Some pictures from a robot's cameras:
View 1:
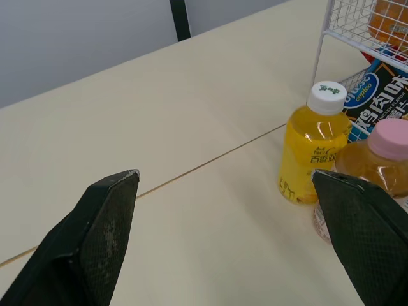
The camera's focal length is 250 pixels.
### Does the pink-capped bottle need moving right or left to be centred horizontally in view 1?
Left.

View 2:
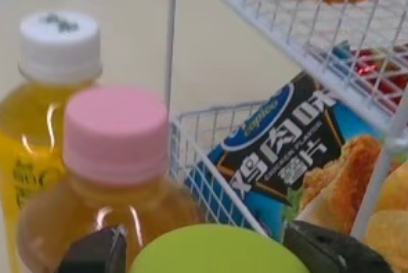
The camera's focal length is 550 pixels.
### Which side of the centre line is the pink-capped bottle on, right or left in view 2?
Left.

